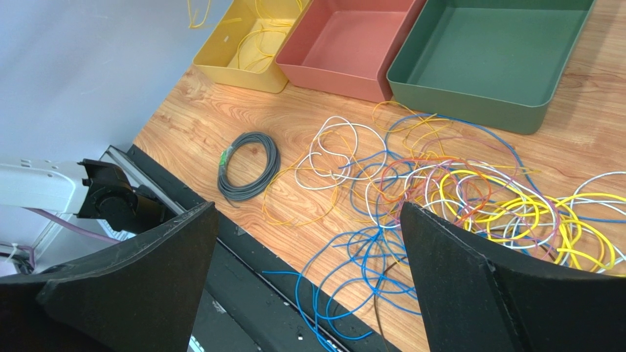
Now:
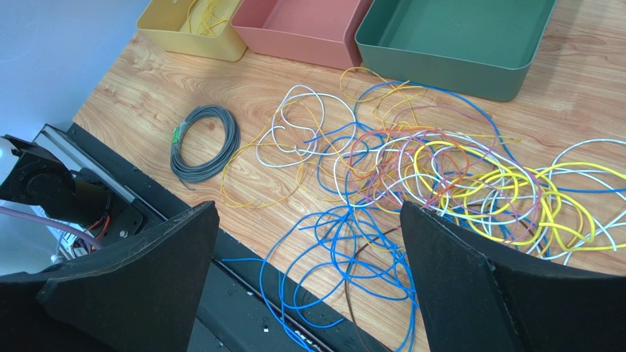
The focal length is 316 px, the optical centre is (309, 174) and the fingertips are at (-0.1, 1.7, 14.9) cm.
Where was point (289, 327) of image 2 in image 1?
[321, 336]
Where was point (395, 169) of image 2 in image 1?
[422, 195]
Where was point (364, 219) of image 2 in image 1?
[393, 239]
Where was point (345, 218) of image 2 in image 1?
[375, 238]
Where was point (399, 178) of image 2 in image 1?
[426, 202]
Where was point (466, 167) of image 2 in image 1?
[488, 194]
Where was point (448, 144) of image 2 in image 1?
[472, 173]
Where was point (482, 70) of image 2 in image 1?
[504, 107]
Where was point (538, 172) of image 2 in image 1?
[558, 201]
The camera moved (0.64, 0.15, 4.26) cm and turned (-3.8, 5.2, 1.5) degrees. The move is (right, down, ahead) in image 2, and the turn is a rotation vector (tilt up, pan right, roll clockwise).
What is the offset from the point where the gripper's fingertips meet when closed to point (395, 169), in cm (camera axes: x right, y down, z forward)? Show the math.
Same point in image 1: (422, 195)
Lens distortion: small
With the camera's turn undone = (422, 195) rotated by (3.8, -5.2, -1.5) degrees = (391, 171)
Shift in x = 391 - 395 = -4 px, too small to triangulate
Estimated depth ≈ 34.5 cm
Right of the camera = (x - centre x) × depth / focal length = (395 - 309) × 34.5 / 316 = 9.4 cm
Down from the camera = (y - centre y) × depth / focal length = (169 - 174) × 34.5 / 316 = -0.5 cm
Offset = (right, down, depth) - fingertips = (9.4, -0.5, 34.5) - (-0.1, 1.7, 14.9) = (9.5, -2.2, 19.6) cm
Would the fingertips close on that exact spot? no
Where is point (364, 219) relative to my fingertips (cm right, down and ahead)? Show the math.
Same point in image 1: (393, 239)
Lens distortion: small
With the camera's turn undone = (393, 239) rotated by (3.8, -5.2, -1.5) degrees = (364, 215)
Shift in y = 215 - 219 = -4 px, too small to triangulate
Estimated depth ≈ 34.5 cm
Right of the camera = (x - centre x) × depth / focal length = (364 - 309) × 34.5 / 316 = 6.0 cm
Down from the camera = (y - centre y) × depth / focal length = (219 - 174) × 34.5 / 316 = 4.9 cm
Offset = (right, down, depth) - fingertips = (6.0, 4.9, 34.5) - (-0.1, 1.7, 14.9) = (6.1, 3.2, 19.6) cm
Would the fingertips close on that exact spot? no
